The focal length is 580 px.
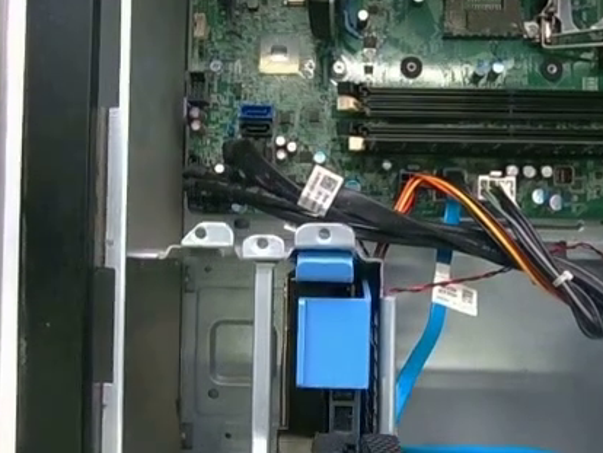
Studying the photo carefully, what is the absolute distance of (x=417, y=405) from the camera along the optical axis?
321mm

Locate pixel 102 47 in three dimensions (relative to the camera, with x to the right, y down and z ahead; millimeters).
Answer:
(-55, -49, 161)

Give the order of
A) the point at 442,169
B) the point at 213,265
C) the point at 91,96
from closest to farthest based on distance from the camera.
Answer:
the point at 91,96, the point at 442,169, the point at 213,265

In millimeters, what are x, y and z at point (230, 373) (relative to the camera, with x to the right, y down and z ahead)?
(-40, 83, 325)

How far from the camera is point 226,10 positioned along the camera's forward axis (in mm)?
316

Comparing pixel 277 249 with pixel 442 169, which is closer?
pixel 277 249

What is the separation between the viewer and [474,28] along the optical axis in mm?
307

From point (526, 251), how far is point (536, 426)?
4.89 inches

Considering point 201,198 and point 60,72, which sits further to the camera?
point 201,198

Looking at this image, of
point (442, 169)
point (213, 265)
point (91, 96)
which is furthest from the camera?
point (213, 265)

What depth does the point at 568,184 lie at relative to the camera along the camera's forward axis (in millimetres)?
302

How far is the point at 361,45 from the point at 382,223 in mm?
118

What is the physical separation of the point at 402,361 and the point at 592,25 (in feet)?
0.680

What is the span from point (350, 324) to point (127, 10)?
10.9 centimetres

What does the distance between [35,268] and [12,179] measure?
21.2 cm

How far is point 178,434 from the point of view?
311mm

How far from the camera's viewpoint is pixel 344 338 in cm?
16.7

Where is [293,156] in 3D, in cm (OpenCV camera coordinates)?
(-0.4, -3.7, 31.0)

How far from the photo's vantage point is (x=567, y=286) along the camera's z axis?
244 millimetres

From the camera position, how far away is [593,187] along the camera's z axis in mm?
303

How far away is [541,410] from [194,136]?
244 mm

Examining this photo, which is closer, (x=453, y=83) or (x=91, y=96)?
(x=91, y=96)

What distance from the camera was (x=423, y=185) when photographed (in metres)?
0.280
